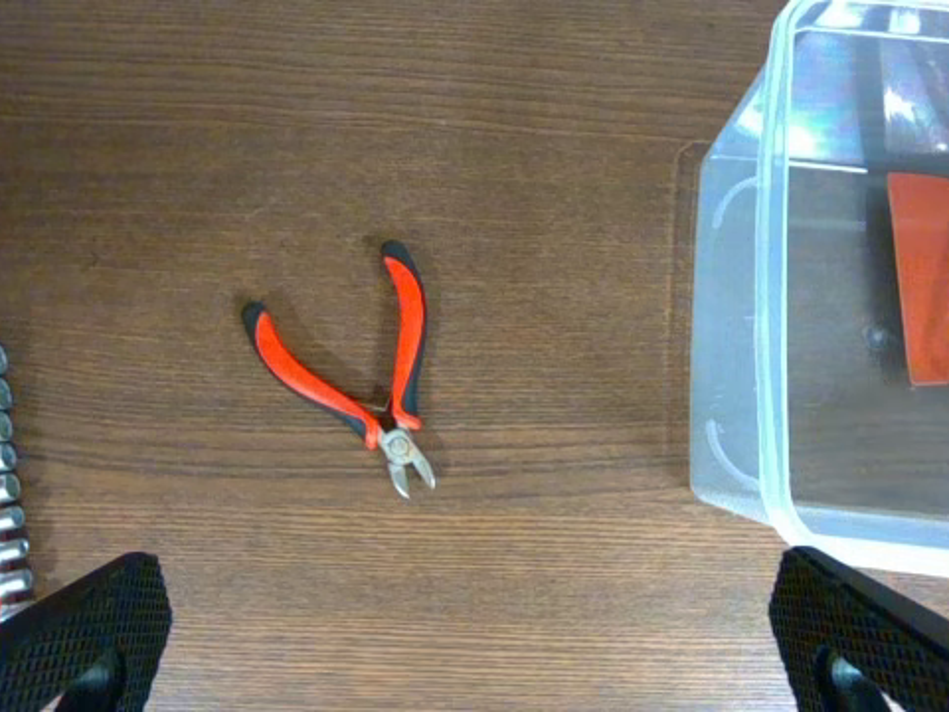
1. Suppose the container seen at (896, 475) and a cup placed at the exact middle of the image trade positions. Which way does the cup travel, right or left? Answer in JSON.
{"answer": "right"}
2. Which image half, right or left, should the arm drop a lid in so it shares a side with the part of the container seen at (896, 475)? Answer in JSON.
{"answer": "right"}
